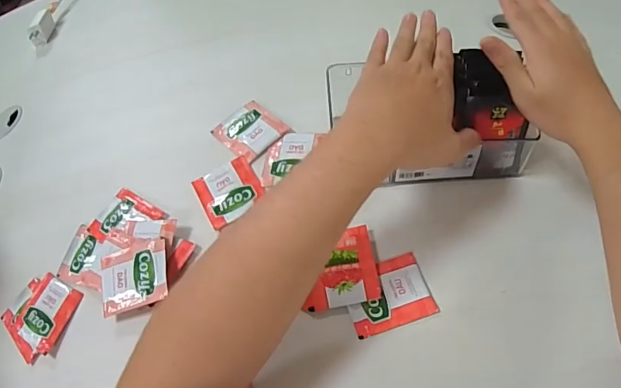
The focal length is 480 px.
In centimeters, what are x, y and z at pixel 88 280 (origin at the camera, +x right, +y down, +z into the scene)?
(-23.3, 7.5, 44.7)

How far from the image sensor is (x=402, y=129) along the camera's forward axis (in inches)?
13.44

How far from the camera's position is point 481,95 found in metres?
0.429

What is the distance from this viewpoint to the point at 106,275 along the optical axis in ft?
1.426

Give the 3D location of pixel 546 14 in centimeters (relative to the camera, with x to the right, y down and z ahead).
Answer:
(20.4, -17.7, 38.2)

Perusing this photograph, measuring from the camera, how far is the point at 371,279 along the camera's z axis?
1.361 ft

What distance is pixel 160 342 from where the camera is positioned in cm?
29.3

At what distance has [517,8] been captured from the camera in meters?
0.388

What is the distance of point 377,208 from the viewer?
19.10 inches

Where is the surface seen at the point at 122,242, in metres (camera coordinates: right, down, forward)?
(-0.194, 0.040, 0.456)

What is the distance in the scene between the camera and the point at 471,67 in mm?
441

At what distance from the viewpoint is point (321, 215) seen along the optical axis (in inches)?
12.57
